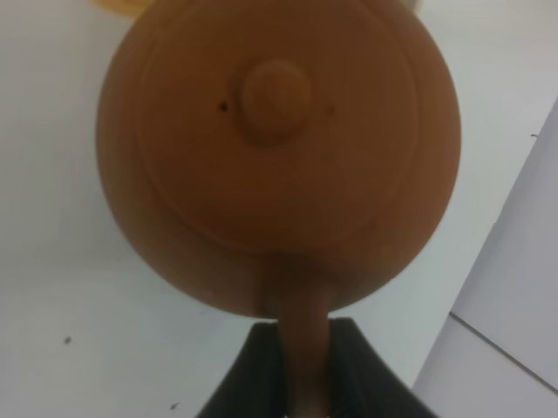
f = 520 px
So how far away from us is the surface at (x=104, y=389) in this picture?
around 0.267m

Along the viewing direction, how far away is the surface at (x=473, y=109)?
around 0.353m

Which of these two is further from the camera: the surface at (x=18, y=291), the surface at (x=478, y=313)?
the surface at (x=478, y=313)

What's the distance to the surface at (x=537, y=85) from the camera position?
around 0.390m

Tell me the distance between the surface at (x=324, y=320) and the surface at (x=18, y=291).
around 0.158m

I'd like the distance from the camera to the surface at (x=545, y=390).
around 0.428m

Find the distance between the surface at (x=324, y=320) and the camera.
around 0.106m

